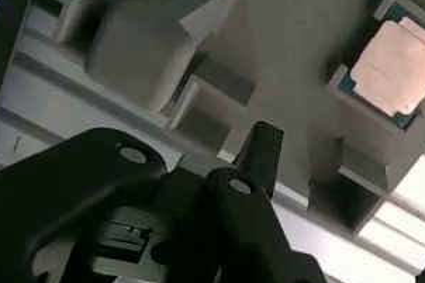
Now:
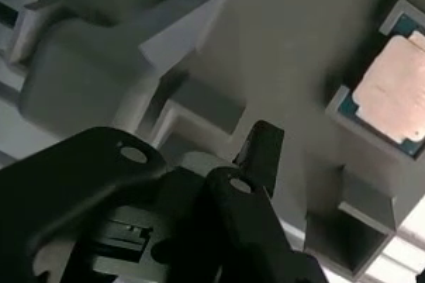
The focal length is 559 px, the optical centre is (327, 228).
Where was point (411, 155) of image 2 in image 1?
[402, 127]
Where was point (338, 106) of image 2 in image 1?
[337, 83]
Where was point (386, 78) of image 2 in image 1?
[379, 58]
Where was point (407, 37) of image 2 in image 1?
[397, 22]
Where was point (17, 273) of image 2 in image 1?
on the gripper
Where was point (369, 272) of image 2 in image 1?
[364, 234]
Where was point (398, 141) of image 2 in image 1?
[391, 114]
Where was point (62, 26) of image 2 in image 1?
[122, 3]
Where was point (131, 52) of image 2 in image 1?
[174, 25]
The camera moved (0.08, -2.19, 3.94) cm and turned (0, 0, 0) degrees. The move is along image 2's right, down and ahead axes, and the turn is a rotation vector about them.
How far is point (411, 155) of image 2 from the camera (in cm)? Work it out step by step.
Match in image 1: (402, 127)
Lens distortion: small
Without the rotation = (402, 127) rotated by (0, 0, 0) degrees = (402, 127)
Shift in y = 127 - 155 = -28 px
Pixels from centre = 127 - 228 = -101 px
Depth = (focal length * move down - pixels from centre * move ahead) / shift = (559 * (-2.19) - (-101) * 3.94) / (-28) = (-1224.21 - (-397.94)) / (-28) = -826.27 / (-28) = 29.5 cm
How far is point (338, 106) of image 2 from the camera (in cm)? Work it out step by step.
Match in image 1: (337, 83)
Lens distortion: small
Without the rotation = (337, 83) rotated by (0, 0, 0) degrees = (337, 83)
Shift in y = 83 - 106 = -23 px
Pixels from centre = 83 - 228 = -145 px
Depth = (focal length * move down - pixels from centre * move ahead) / shift = (559 * (-2.19) - (-145) * 3.94) / (-23) = (-1224.21 - (-571.3)) / (-23) = -652.91 / (-23) = 28.4 cm
